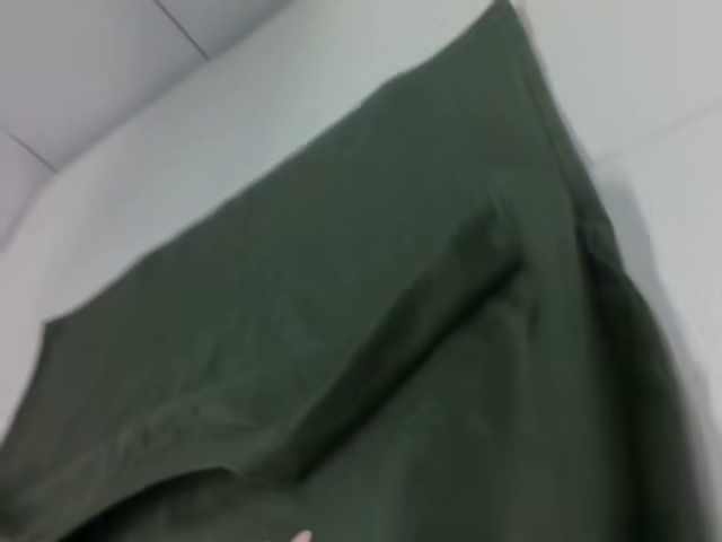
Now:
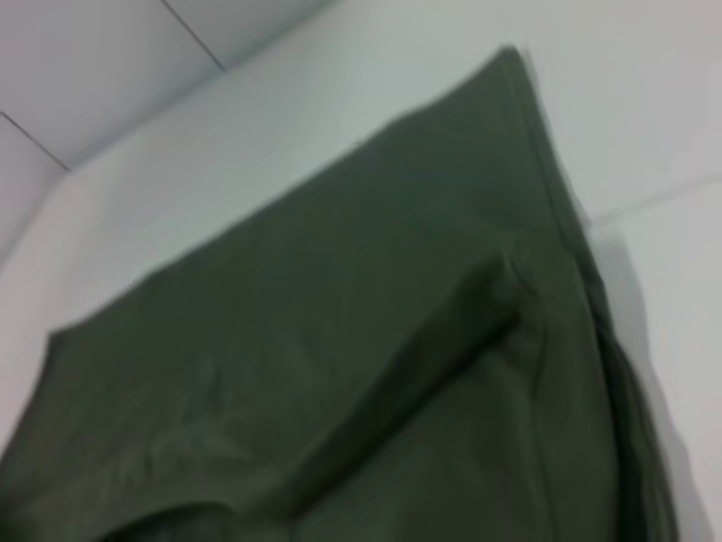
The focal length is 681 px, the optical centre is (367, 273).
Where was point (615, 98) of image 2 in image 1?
[614, 40]
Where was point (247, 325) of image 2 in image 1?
[244, 295]
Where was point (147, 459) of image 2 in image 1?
[145, 433]
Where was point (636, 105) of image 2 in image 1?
[636, 44]
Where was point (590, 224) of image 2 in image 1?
[594, 163]
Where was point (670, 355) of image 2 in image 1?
[682, 283]
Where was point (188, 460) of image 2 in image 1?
[187, 430]
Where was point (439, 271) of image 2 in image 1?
[438, 224]
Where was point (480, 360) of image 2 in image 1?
[483, 306]
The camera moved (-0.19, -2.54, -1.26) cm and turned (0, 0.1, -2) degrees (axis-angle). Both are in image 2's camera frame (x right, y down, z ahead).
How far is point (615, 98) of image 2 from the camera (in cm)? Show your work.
In image 1: (614, 40)
Lens distortion: small
Corrected for the turn = (614, 40) rotated by (0, -0.1, 2) degrees = (621, 49)
Shift in y = 49 - 98 = -49 px
Pixels from centre = 49 - 273 = -224 px
Depth = (focal length * move down - pixels from centre * move ahead) / shift = (681 * (-2.54) - (-224) * (-1.26)) / (-49) = (-1729.74 - 282.24) / (-49) = -2011.98 / (-49) = 41.1 cm
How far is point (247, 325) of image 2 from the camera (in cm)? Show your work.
In image 1: (244, 295)
Lens distortion: small
Corrected for the turn = (244, 295) rotated by (0, -0.1, 2) degrees = (242, 291)
Shift in y = 291 - 325 = -34 px
Pixels from centre = 291 - 273 = 18 px
Depth = (focal length * move down - pixels from centre * move ahead) / shift = (681 * (-2.54) - 18 * (-1.26)) / (-34) = (-1729.74 - (-22.68)) / (-34) = -1707.06 / (-34) = 50.2 cm
